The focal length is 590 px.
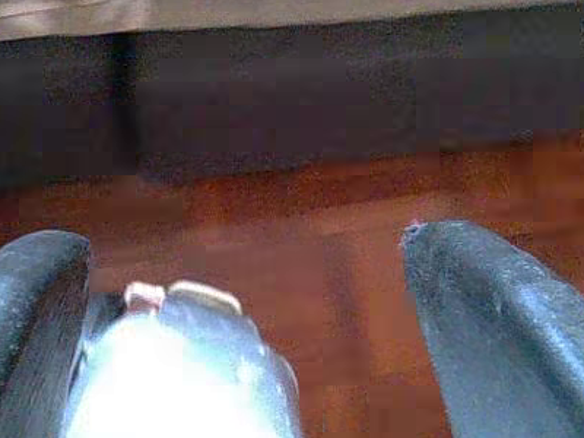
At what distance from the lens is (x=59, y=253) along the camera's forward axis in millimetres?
80

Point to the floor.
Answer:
[346, 267]

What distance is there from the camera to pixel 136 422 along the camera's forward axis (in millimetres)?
139

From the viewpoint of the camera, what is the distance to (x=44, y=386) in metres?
0.07

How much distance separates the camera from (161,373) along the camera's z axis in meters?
0.16

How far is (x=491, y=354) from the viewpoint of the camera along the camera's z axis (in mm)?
74

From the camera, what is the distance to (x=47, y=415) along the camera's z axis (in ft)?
0.23

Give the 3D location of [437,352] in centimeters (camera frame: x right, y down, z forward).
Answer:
(2.2, 2.1, 9.3)

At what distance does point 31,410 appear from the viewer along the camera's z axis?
0.212 feet

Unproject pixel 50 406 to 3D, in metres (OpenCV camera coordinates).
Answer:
(-0.031, 0.024, 0.072)

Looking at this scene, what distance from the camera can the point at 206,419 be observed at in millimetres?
149

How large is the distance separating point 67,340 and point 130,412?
69mm
